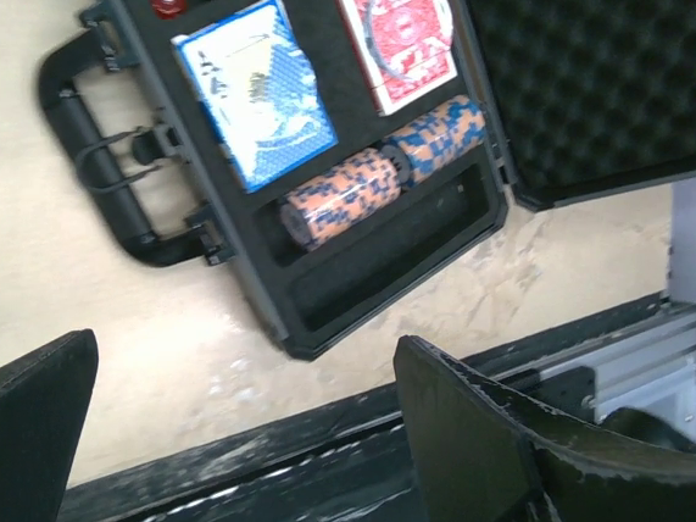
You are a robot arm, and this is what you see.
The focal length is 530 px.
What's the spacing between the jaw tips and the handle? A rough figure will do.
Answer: Roughly 8 inches
